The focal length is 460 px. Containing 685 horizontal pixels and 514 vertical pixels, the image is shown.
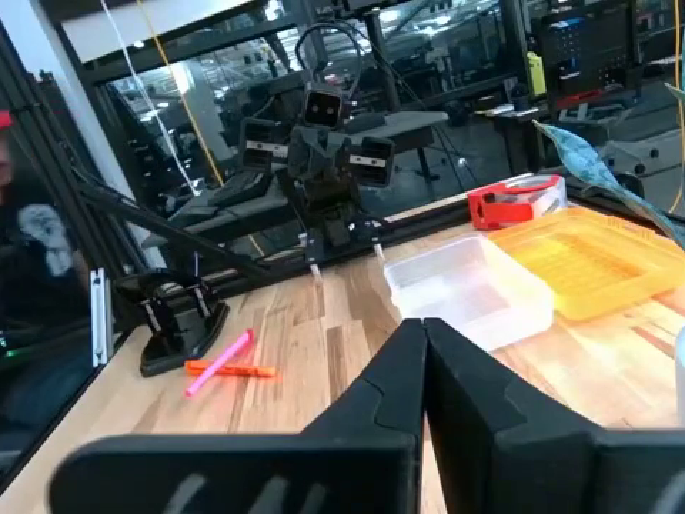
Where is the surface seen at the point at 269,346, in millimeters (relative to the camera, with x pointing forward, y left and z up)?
(565, 87, -107)

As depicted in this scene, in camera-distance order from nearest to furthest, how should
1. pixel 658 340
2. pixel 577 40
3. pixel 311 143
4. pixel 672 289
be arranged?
pixel 658 340
pixel 672 289
pixel 311 143
pixel 577 40

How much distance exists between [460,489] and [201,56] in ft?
12.970

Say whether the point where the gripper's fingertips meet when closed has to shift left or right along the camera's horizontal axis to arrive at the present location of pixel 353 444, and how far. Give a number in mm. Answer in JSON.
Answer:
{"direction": "left", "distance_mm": 19}

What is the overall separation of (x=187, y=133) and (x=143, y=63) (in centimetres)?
56.6

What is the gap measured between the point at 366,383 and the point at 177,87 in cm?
396.7

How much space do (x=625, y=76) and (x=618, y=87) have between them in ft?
0.190

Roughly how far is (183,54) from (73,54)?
74.7 centimetres

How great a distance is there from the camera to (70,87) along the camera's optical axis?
3.356 metres

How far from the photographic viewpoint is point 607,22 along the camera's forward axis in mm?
2058

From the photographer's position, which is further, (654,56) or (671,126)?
(671,126)

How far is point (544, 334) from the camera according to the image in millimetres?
402

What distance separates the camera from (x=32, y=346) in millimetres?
799

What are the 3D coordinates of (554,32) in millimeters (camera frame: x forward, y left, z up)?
(2058, -986, 1048)

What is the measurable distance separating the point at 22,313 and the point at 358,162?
625mm

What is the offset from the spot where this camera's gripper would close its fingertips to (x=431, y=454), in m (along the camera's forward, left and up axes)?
(0.210, -0.042, -0.120)

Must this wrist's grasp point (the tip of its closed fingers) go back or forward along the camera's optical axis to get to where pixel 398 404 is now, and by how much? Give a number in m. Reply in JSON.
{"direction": "back", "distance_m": 0.044}

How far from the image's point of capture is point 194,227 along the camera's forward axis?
1091mm

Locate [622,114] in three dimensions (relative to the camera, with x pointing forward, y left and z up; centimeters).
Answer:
(341.1, -219.1, 111.2)

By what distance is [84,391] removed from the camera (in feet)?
2.006

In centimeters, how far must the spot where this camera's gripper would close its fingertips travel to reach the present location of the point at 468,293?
43.3

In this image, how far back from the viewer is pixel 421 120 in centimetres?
113.6

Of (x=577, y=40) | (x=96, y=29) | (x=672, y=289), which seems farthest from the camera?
(x=96, y=29)

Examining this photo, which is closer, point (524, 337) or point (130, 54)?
point (524, 337)

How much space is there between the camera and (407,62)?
138.02 inches

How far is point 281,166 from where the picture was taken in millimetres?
633

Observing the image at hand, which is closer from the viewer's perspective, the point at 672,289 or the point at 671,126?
the point at 672,289
